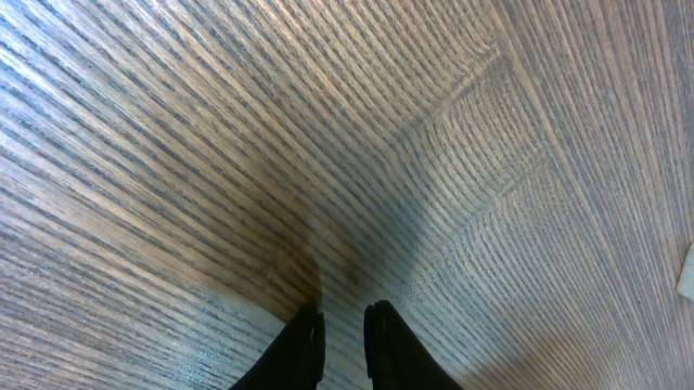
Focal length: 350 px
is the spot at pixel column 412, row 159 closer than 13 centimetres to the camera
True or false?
True.
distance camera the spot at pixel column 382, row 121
8.3 centimetres.
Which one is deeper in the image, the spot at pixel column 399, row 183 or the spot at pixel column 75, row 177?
The spot at pixel column 399, row 183.
